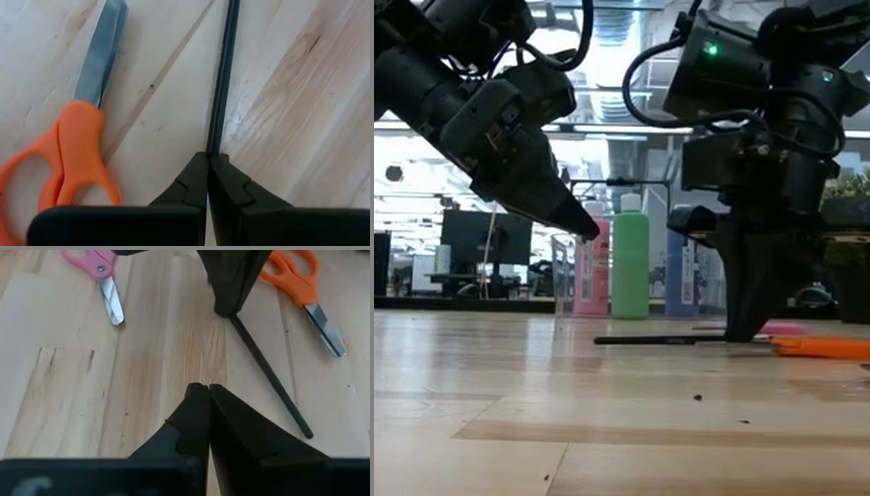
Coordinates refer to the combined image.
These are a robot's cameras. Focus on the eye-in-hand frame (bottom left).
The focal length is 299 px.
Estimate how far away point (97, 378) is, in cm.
19.9
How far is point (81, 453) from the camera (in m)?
0.173
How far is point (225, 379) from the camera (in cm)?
20.0
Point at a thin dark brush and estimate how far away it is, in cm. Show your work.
Location: (274, 379)
Endpoints: (231, 314), (311, 437)
Apparent span = √((311 − 231)² + (437 − 314)²) = 147 px
Real span ≈ 10.1 cm
Distance from the camera = focal length × real span ÷ apparent span = 299 × 10.1 ÷ 147 = 20.5 cm
